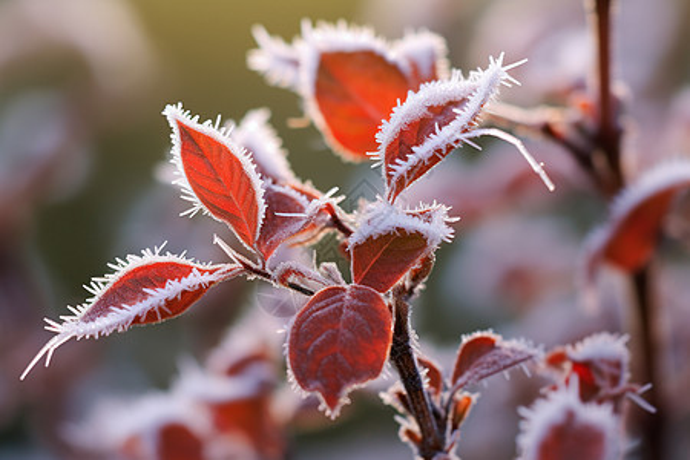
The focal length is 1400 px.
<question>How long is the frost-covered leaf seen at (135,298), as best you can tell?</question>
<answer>about 38mm</answer>
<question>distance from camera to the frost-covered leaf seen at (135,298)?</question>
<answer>about 221mm</answer>
